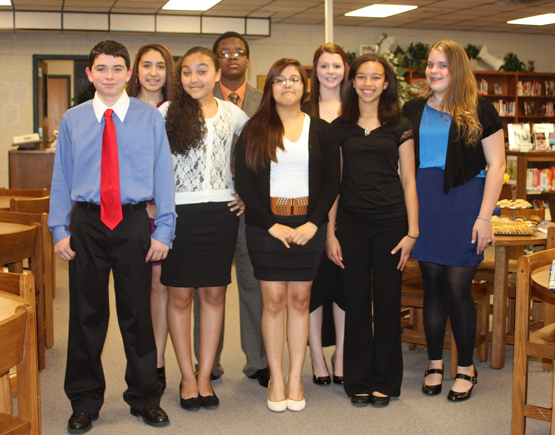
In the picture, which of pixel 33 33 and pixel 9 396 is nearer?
pixel 9 396

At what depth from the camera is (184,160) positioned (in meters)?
2.82

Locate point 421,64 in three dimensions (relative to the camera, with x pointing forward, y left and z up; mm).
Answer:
(10336, -2331, 2477)

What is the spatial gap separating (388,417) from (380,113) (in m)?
1.38

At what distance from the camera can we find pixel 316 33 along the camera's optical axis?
34.9 feet

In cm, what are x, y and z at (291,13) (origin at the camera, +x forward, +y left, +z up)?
(956, -21, 305)

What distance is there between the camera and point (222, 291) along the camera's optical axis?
116 inches

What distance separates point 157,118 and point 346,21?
8.31 meters

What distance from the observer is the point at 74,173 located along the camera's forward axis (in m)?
2.63

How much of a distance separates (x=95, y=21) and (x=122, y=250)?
24.7 feet

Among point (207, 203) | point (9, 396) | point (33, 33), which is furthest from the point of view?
point (33, 33)

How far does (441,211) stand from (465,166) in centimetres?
24

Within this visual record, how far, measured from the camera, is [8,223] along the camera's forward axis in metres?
3.91

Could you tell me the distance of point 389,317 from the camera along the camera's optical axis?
2.97 meters

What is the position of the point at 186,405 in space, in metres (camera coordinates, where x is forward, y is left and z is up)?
(2.96, 0.42, -0.87)

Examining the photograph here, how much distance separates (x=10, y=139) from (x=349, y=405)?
8.34 m

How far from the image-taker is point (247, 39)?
33.8 ft

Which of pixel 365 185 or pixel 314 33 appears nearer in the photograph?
pixel 365 185

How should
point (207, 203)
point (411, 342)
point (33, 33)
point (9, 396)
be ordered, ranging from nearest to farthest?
point (9, 396)
point (207, 203)
point (411, 342)
point (33, 33)

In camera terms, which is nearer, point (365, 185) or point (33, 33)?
point (365, 185)

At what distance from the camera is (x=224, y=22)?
962 centimetres

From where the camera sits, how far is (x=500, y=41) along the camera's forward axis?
37.9 feet

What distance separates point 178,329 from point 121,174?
773 millimetres
